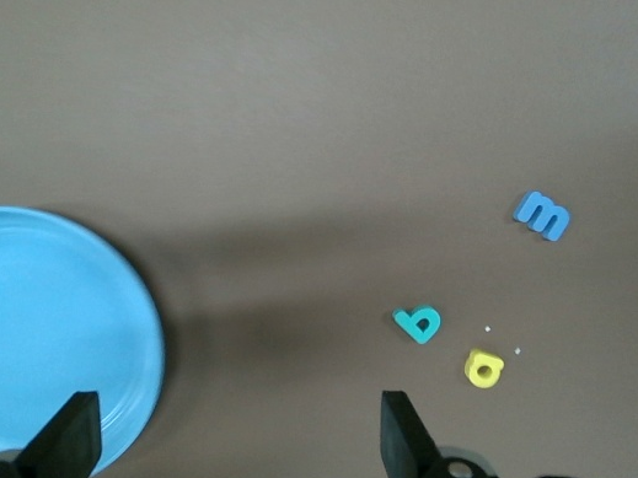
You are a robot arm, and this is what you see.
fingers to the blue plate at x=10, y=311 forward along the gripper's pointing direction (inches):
6
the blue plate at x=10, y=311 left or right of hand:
left
